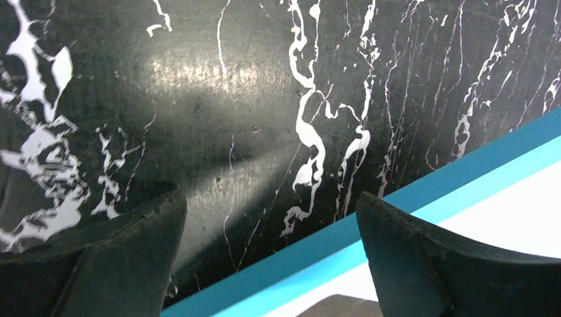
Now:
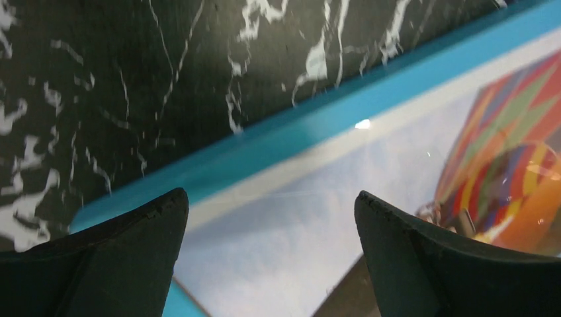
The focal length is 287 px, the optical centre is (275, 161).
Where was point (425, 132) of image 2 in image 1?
hidden
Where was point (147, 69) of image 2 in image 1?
[216, 272]
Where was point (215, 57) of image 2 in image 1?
[264, 251]
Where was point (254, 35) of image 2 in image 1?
[291, 231]
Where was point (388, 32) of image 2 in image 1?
hidden
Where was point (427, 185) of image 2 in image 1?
hidden
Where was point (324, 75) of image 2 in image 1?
hidden
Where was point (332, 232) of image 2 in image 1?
out of view
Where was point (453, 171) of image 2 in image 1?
hidden
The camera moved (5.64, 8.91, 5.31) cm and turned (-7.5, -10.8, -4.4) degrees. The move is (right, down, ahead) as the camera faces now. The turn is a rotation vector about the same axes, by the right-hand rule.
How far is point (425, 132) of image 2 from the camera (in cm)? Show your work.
In image 1: hidden, so can't triangulate
Estimated depth: about 19.5 cm
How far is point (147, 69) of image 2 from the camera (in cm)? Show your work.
In image 1: (216, 272)
Lens distortion: small
With the camera's turn undone = (216, 272) rotated by (7.5, 10.8, 4.4) degrees = (266, 226)
Shift in y = 226 - 69 = 157 px
Pixels from centre = 226 - 161 = 65 px
Depth = (focal length * move down - pixels from centre * move ahead) / shift = (287 * 8.91 - 65 * 5.31) / 157 = (2557.17 - 345.15) / 157 = 2212.02 / 157 = 14.1 cm
